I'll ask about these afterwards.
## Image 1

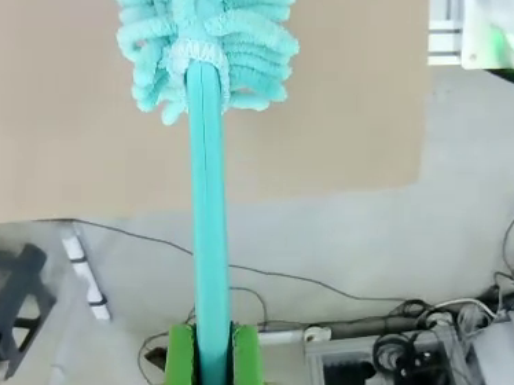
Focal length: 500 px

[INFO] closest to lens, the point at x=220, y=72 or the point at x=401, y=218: the point at x=220, y=72
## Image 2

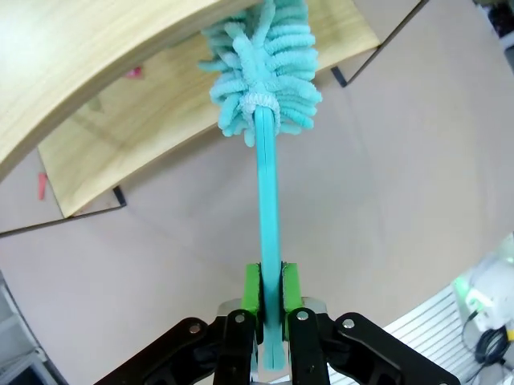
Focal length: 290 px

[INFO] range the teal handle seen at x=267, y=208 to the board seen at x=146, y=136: 0.19 metres
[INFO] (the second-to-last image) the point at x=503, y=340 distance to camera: 1.83 metres
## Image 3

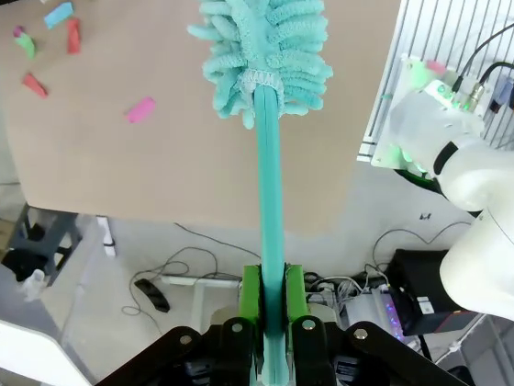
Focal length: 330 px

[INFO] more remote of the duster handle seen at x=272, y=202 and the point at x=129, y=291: the point at x=129, y=291
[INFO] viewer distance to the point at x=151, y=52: 0.41 metres
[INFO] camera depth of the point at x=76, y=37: 0.38 metres
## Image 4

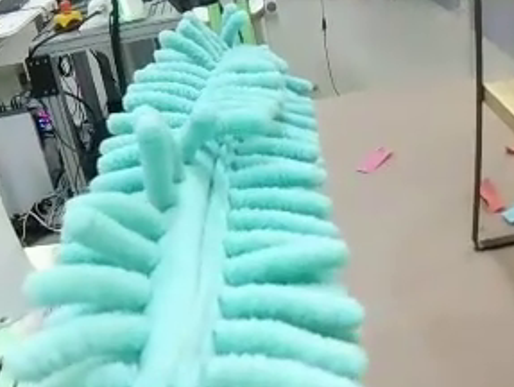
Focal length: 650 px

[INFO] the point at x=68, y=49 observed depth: 2.04 metres
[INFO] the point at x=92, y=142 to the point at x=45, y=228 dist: 0.38 metres
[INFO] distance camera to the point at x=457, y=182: 0.68 metres
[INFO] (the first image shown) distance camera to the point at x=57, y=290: 1.85 metres
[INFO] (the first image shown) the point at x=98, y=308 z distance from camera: 1.89 metres
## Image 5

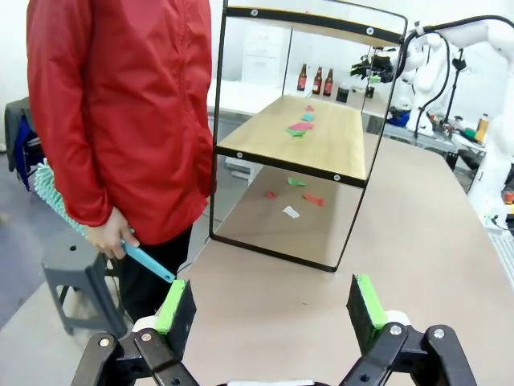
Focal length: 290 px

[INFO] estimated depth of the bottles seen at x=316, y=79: 2.12 metres
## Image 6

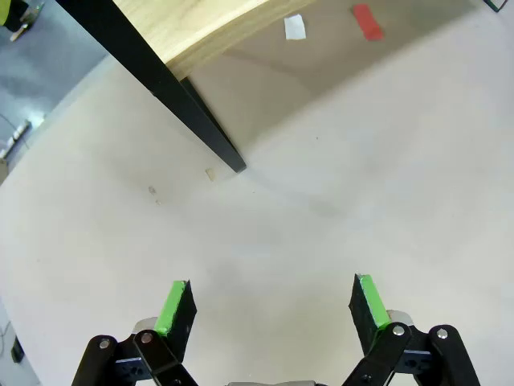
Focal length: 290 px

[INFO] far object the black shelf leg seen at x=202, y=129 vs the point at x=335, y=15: the point at x=335, y=15
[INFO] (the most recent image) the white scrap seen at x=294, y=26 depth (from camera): 0.27 metres
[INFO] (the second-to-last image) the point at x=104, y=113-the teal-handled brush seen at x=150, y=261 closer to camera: the point at x=104, y=113
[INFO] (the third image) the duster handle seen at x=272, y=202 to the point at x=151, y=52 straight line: 0.36 metres
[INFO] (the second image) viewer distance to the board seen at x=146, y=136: 0.27 metres
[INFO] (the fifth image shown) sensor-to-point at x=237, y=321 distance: 0.34 metres
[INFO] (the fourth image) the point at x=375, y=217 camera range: 0.65 metres
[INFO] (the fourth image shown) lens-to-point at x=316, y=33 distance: 4.17 metres
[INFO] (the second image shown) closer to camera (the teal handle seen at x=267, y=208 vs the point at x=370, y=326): the point at x=370, y=326
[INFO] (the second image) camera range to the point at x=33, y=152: 0.43 metres
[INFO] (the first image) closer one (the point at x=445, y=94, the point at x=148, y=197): the point at x=148, y=197
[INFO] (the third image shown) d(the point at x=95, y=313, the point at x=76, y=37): 2.55 metres
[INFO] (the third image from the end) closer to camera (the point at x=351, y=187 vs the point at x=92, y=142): the point at x=351, y=187
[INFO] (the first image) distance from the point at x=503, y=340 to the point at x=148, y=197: 1.83 metres
